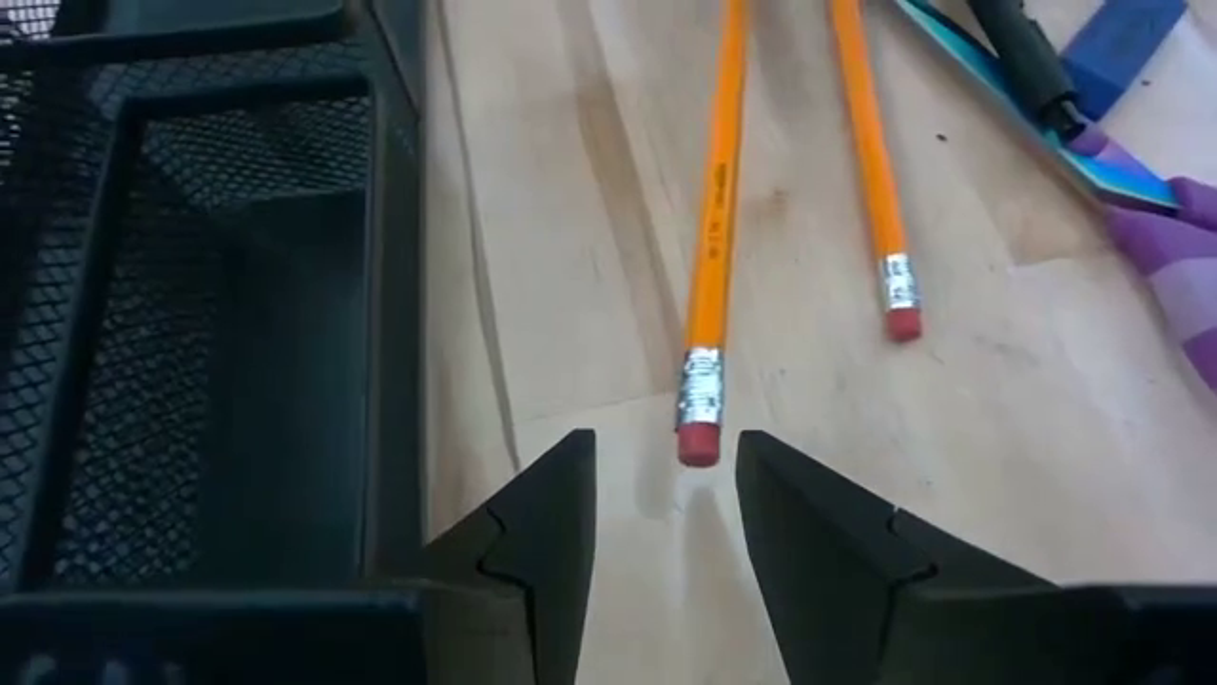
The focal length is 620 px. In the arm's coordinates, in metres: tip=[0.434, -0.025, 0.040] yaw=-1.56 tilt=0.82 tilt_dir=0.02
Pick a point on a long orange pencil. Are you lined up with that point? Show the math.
Long orange pencil: at (898, 284)
Going straight down, the gripper lands at: (662, 494)
Offset right in the picture: about 0.059 m
Offset up in the picture: about 0.048 m
Picture right, in the arm's axes = (cos(yaw), sin(yaw)) = (cos(-1.56), sin(-1.56)) = (0.011, -1.000)
Picture up, in the arm's axes = (-sin(yaw), cos(yaw)) = (1.000, 0.011)
Move = offset right * picture right + offset up * picture up = 0.059 * (0.011, -1.000) + 0.048 * (1.000, 0.011) = (0.049, -0.058) m
New position = tip + move = (0.434, -0.025) + (0.049, -0.058) = (0.483, -0.083) m
Distance to move = sqrt(0.049^2 + (-0.058)^2) = 0.076 m
Lined up (within 0.02 m)? 0.076 >= 0.02, so no
